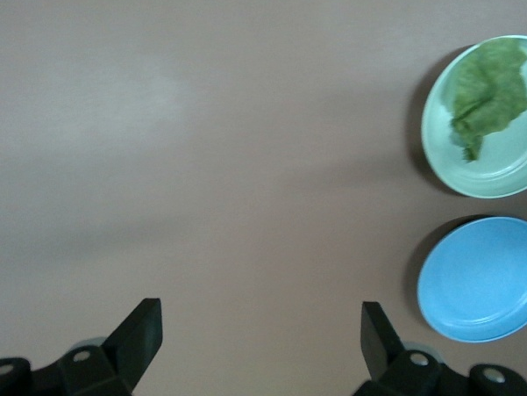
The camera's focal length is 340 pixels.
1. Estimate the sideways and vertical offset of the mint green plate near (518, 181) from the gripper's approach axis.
0.320 m right / 0.048 m up
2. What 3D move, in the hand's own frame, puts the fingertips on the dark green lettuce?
0.260 m right / 0.163 m up / 0.261 m forward
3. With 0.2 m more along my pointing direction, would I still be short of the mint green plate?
Yes
